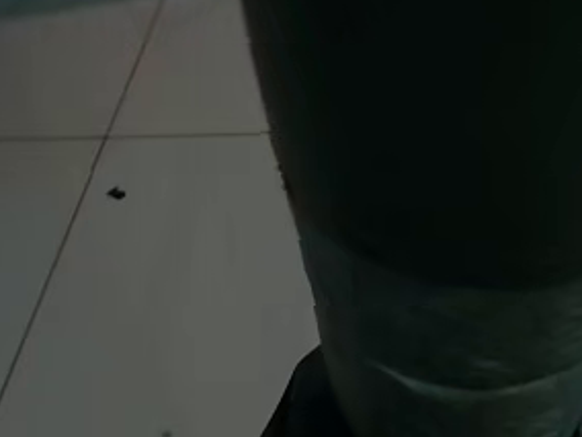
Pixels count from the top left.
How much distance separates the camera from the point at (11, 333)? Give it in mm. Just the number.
1014
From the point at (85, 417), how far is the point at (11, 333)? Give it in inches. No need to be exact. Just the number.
6
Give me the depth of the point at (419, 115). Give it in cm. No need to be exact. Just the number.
5
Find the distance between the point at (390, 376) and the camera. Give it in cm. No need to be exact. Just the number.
6
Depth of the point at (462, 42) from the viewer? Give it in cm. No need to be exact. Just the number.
5
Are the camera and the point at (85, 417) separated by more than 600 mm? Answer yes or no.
yes
